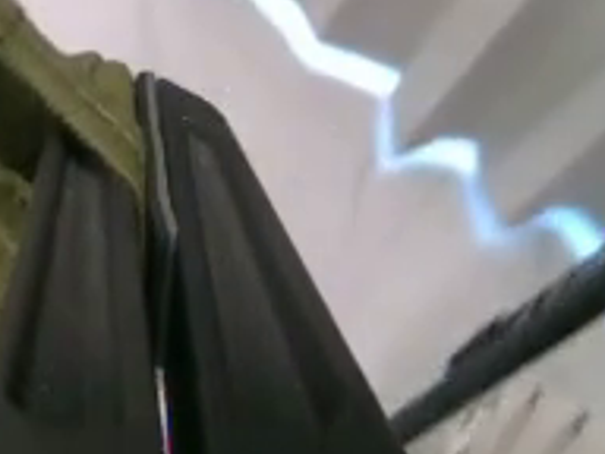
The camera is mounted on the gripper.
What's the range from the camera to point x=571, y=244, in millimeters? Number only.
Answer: 1523
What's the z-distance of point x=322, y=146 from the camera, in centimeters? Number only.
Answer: 145.4
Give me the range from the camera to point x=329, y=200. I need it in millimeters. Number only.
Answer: 1415
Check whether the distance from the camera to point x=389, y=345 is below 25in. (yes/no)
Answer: no
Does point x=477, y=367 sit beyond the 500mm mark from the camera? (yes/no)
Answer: yes
